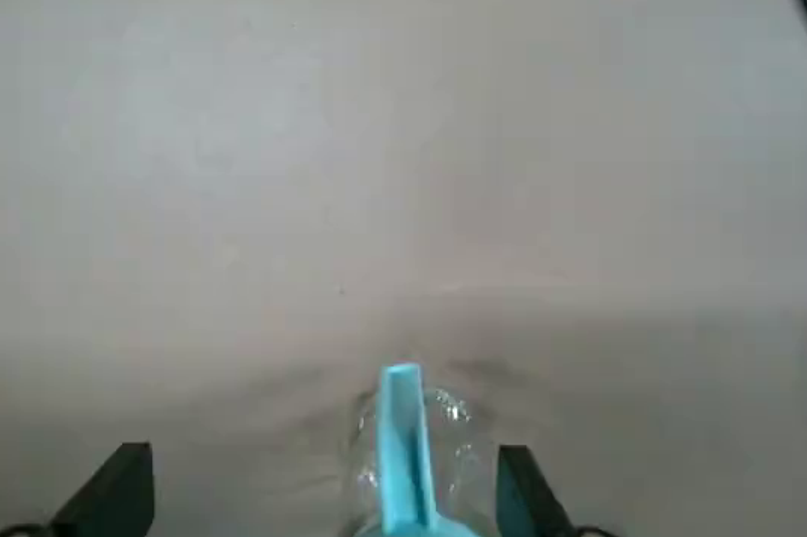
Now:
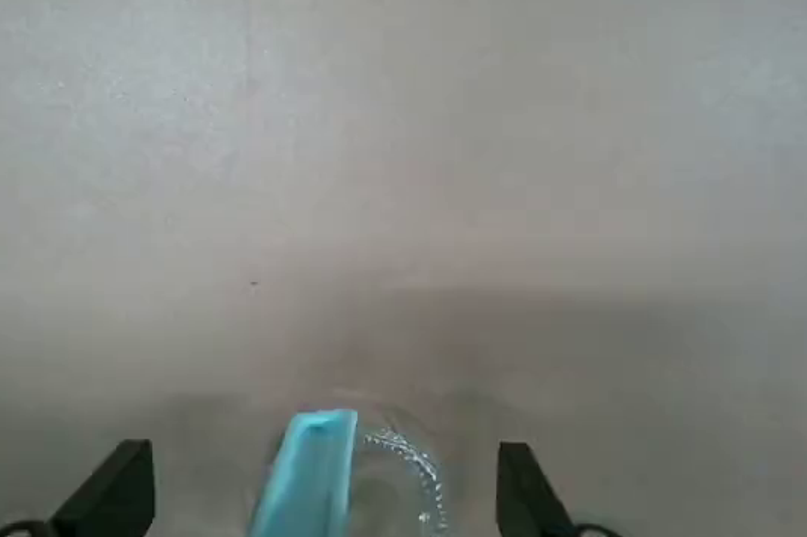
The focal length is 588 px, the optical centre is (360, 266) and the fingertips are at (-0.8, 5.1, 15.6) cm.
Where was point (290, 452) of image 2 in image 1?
[379, 390]
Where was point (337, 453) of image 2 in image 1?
[413, 393]
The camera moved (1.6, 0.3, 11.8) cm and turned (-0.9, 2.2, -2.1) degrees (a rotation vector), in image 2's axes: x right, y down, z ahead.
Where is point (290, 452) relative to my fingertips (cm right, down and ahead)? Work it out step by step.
In image 1: (379, 390)
Lens distortion: small
Corrected for the turn = (379, 390) rotated by (0.9, -2.2, 2.1) degrees = (352, 381)
Shift in y = 381 - 452 = -71 px
Pixels from centre = 381 - 266 = 115 px
Depth = (focal length * move down - pixels from centre * move ahead) / shift = (588 * 0.3 - 115 * 11.8) / (-71) = (176.4 - 1357) / (-71) = -1180.6 / (-71) = 16.6 cm
Right of the camera = (x - centre x) * depth / focal length = (290 - 360) * 16.6 / 588 = -2.0 cm
Down from the camera = (y - centre y) * depth / focal length = (452 - 266) * 16.6 / 588 = 5.3 cm
From the fingertips = (right, down, depth) - fingertips = (-2.0, 5.3, 16.6) - (-0.8, 5.1, 15.6) = (-1.2, 0.2, 1.0) cm
Between the fingers? maybe
